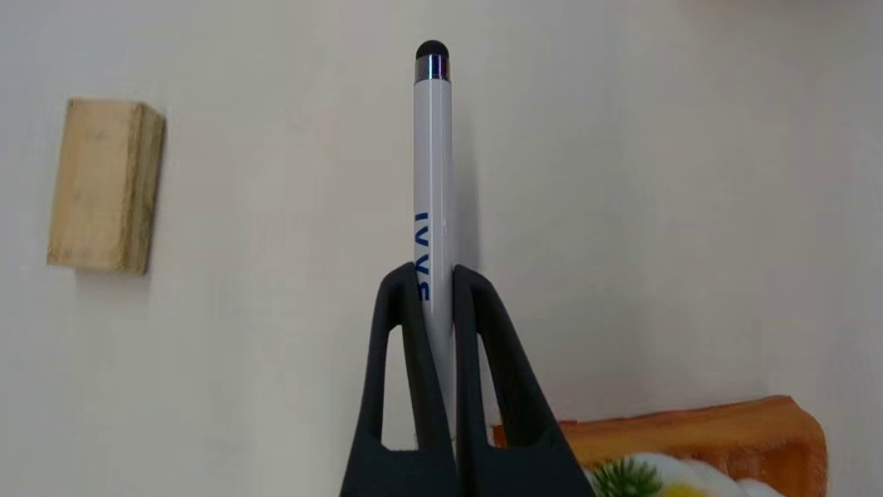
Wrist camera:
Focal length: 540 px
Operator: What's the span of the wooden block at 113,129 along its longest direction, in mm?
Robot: It comes to about 58 millimeters.
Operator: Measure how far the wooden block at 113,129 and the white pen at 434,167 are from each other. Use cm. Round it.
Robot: approx 12 centimeters
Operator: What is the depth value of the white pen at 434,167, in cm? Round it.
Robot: 12 centimeters or so.
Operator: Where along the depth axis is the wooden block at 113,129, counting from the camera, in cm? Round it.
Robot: Its depth is about 18 centimeters.
